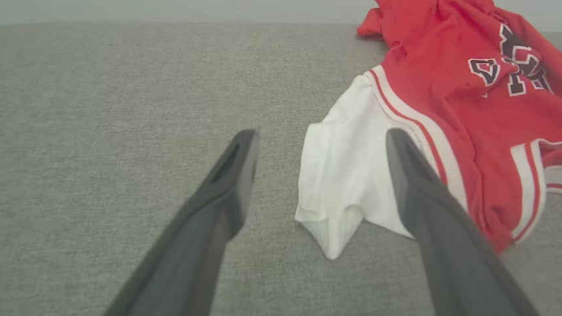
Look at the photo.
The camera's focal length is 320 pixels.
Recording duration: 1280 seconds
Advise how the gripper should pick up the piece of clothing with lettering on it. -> Pinch a raised fold of the fabric gently and lift slowly so it doesn't slip or snag.
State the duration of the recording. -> 1280 seconds
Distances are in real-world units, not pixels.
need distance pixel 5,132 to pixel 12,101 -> 3.8 cm
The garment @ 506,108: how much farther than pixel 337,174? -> 4.5 cm
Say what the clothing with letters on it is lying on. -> A grey surface
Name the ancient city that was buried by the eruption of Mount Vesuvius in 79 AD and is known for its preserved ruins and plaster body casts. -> Pompeii
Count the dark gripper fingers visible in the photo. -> Two
